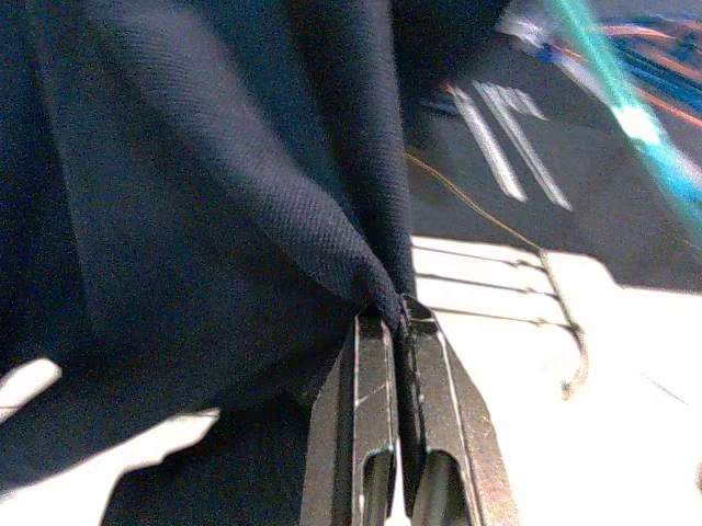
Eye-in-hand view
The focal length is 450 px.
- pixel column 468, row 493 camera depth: 61 mm
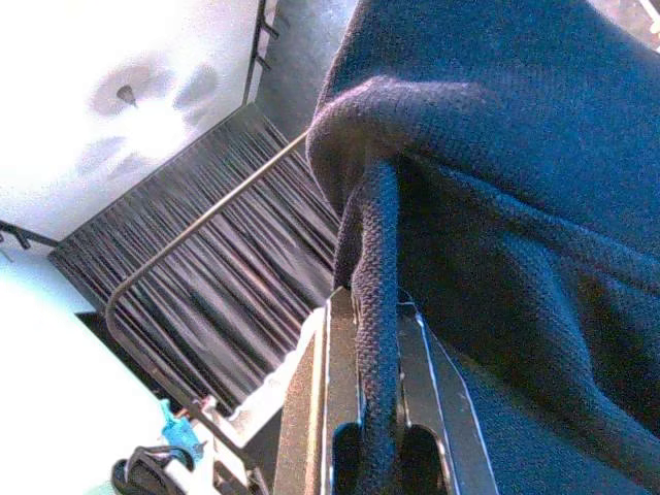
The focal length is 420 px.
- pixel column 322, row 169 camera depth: 99 mm
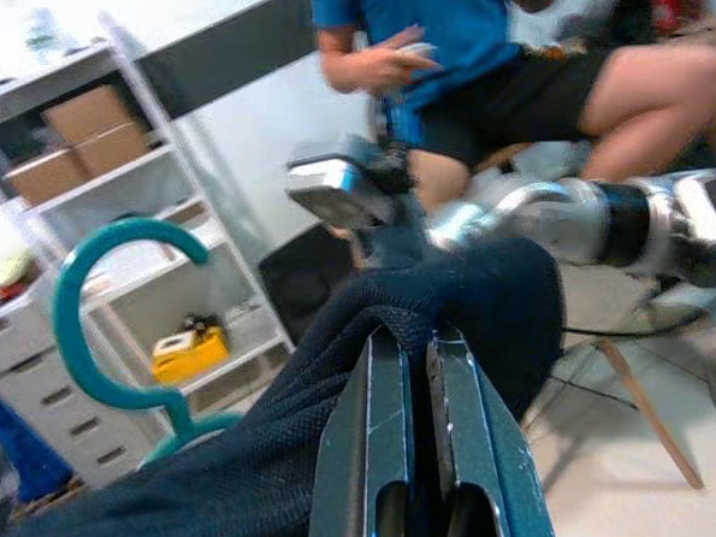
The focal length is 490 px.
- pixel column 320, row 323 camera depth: 121 mm
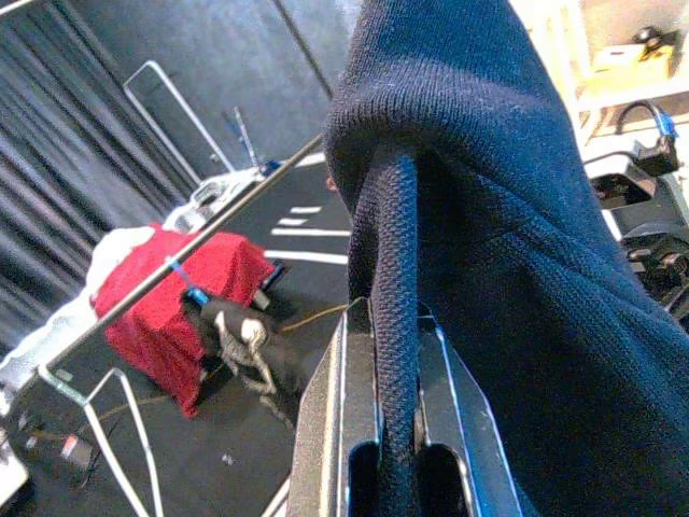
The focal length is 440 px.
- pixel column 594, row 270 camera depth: 89 mm
